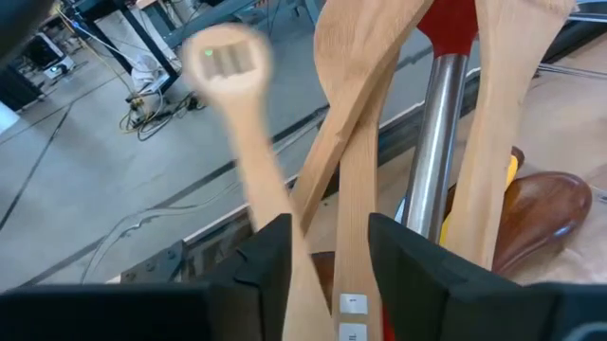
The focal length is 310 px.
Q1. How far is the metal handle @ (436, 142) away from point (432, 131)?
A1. 0.7 centimetres

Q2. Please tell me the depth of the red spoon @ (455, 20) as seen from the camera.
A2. 16.6 centimetres

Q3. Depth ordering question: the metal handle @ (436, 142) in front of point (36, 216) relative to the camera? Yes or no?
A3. yes

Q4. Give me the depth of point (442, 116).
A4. 15.6 centimetres

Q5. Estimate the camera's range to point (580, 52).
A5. 25.7 centimetres

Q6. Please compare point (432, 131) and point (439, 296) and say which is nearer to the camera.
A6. point (439, 296)

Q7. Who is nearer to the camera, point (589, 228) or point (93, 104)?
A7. point (589, 228)

